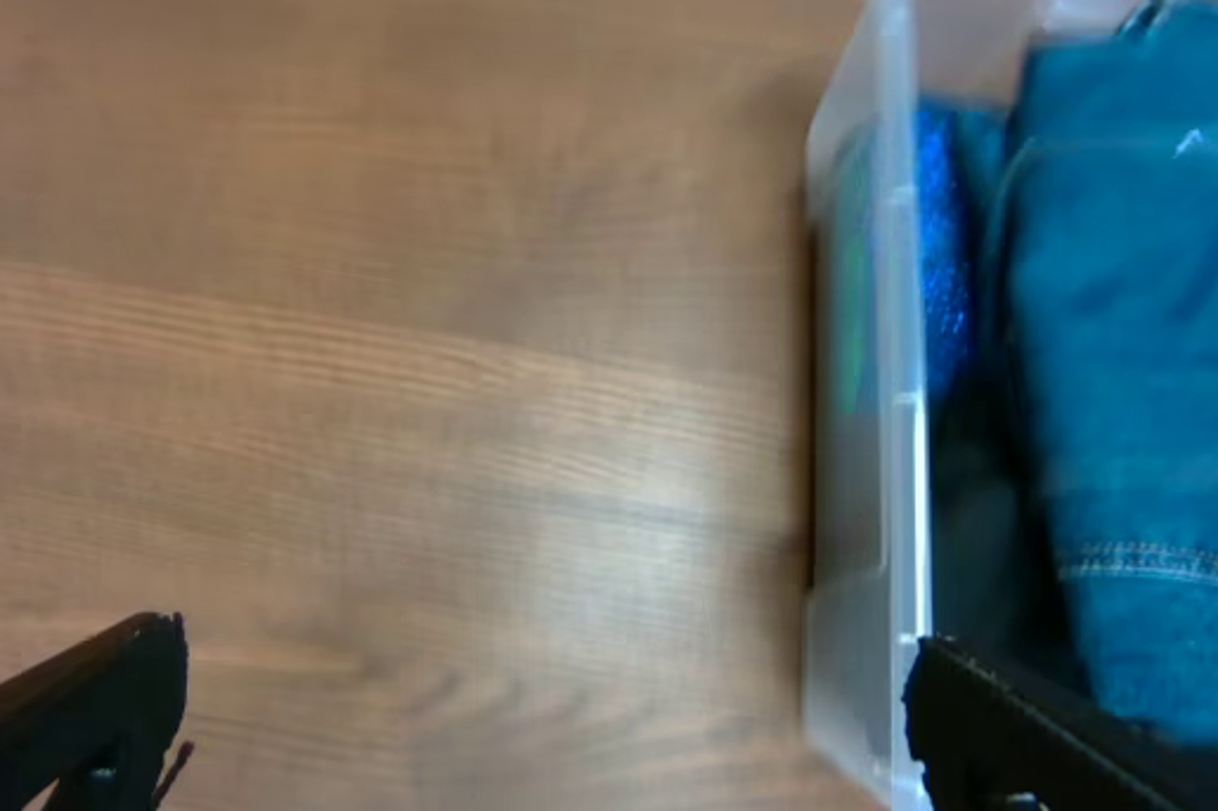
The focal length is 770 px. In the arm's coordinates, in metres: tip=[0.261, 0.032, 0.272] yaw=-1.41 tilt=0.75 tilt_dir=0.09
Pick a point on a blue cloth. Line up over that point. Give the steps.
Blue cloth: at (1152, 209)
Going straight down, the gripper lands at: (513, 631)
Error right in the image ≈ 0.254 m
Error up in the image ≈ 0.166 m
Image right, in the arm's axes = (cos(yaw), sin(yaw)) = (cos(-1.41), sin(-1.41)) = (0.160, -0.987)
Image up, in the arm's axes = (-sin(yaw), cos(yaw)) = (0.987, 0.160)
Move = error right × image right + error up × image up = 0.254 × (0.160, -0.987) + 0.166 × (0.987, 0.160) = (0.204, -0.224) m
Goal = tip + move = (0.261, 0.032) + (0.204, -0.224) = (0.465, -0.192) m
Length of the move = √(0.204² + (-0.224)²) = 0.303 m
Lined up to begin with (within 0.02 m)? 0.303 ≥ 0.02, so no
